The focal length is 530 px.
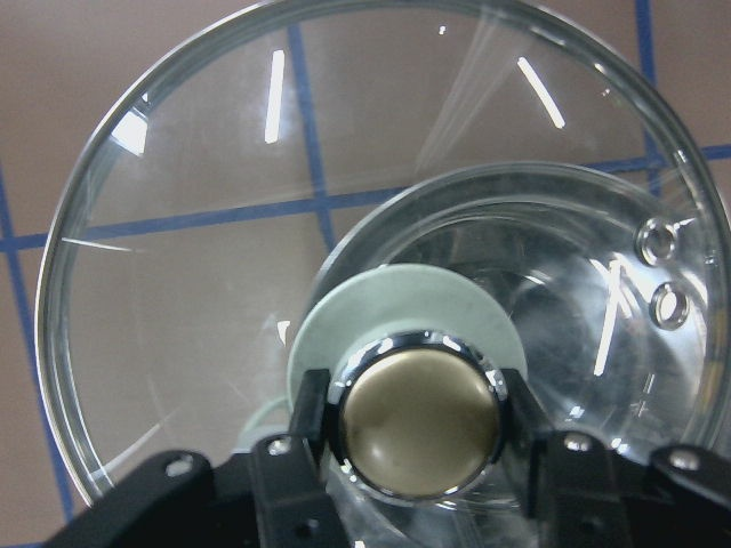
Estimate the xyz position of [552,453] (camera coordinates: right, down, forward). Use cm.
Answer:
(3.5, 3.6, 10.5)

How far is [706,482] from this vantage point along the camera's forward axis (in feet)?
0.32

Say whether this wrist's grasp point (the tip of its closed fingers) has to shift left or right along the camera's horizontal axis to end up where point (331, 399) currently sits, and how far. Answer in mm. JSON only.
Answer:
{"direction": "left", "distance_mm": 22}

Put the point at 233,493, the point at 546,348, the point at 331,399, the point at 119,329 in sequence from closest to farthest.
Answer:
1. the point at 233,493
2. the point at 331,399
3. the point at 546,348
4. the point at 119,329

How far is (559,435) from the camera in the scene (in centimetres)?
11.0

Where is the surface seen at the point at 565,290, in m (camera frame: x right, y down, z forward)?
(0.081, 0.008, 0.227)

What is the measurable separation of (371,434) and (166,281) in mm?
302

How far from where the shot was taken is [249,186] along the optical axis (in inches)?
15.17

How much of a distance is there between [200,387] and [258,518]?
0.33m

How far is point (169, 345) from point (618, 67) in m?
0.33

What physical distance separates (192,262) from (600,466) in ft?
1.13

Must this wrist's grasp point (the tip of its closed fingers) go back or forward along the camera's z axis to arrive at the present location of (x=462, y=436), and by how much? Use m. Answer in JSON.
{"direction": "back", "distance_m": 0.035}

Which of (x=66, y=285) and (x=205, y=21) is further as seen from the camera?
(x=205, y=21)

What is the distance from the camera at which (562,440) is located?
10.8 centimetres

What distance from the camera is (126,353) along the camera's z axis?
1.192 ft

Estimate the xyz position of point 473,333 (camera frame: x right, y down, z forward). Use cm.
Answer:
(2.6, 1.7, 14.3)

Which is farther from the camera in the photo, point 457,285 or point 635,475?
point 457,285

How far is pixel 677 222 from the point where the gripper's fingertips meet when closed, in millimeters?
116

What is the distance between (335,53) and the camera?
374 mm

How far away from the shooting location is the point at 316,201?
391 mm

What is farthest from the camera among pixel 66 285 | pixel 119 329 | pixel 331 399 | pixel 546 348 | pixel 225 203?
pixel 225 203

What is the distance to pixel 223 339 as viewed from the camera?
39.1 cm

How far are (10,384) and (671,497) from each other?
462 mm

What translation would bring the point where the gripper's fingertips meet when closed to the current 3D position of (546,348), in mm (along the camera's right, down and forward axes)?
(64, -5, 75)

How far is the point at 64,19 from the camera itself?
0.38 m

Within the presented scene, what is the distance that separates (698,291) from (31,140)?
1.414 ft
